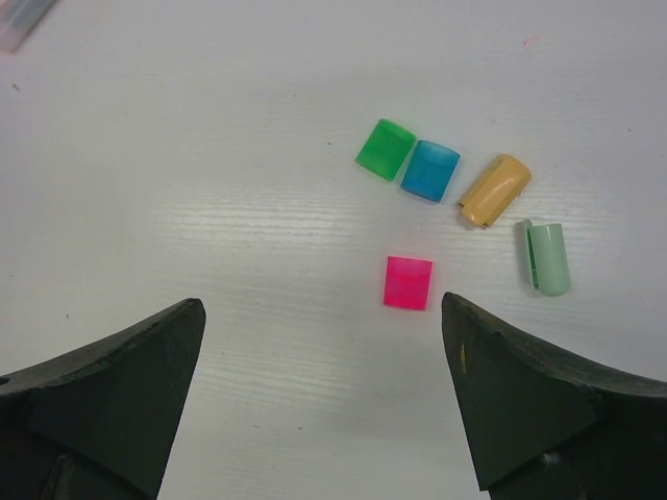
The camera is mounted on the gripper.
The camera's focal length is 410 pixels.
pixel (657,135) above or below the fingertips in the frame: Above.
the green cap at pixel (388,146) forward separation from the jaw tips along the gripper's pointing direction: 12.7 cm.
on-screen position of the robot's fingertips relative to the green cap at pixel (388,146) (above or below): Below.
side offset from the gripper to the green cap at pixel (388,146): Right by 3.8 cm.
